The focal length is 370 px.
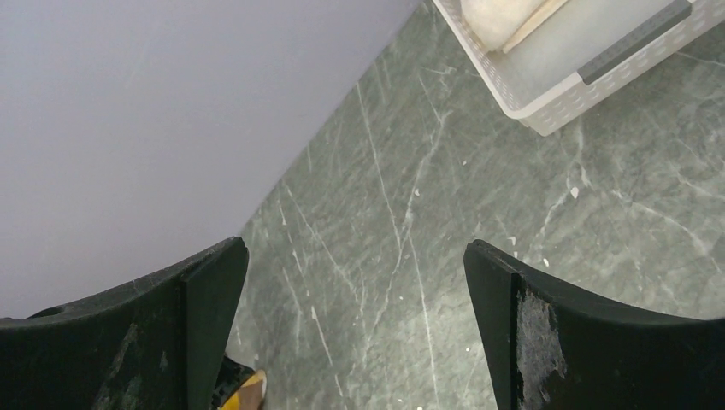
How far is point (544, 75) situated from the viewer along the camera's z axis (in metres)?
0.409

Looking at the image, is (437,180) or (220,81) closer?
(437,180)

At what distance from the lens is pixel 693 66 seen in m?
0.322

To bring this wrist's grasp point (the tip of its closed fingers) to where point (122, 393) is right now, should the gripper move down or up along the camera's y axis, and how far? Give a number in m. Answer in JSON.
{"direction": "down", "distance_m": 0.021}

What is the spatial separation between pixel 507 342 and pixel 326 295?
504 millimetres

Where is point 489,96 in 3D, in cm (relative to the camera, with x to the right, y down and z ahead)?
(14.8, -13.1, 45.7)

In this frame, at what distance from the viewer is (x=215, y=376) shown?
0.399 ft

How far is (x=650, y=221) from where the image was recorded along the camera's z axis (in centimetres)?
32.1

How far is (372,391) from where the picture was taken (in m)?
0.485

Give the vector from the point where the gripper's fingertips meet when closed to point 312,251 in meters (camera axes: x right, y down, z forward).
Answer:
(-0.090, 0.063, 0.479)

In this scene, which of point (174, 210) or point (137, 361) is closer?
point (137, 361)

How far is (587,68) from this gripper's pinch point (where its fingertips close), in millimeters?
273

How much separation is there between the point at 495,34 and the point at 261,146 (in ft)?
1.424

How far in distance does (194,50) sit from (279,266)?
381mm

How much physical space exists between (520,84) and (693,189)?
0.648 ft

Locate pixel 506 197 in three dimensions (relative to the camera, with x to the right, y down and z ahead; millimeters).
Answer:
(154, -6, 415)

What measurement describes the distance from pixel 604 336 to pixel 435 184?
43.1 cm

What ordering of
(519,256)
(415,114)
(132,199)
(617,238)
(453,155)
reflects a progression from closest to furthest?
(617,238)
(519,256)
(453,155)
(415,114)
(132,199)

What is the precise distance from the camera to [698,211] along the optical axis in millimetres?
300

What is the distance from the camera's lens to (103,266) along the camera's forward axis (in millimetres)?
755

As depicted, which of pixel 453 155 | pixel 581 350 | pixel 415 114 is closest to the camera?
pixel 581 350

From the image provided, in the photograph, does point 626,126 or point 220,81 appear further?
point 220,81

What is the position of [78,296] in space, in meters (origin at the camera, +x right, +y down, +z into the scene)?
(-0.632, 0.203, 0.797)

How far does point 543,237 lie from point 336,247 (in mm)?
315

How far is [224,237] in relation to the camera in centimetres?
82.3

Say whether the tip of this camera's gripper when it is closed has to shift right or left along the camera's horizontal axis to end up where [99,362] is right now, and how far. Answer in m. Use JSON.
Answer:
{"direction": "left", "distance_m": 0.045}

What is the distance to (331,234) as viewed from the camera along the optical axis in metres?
0.605
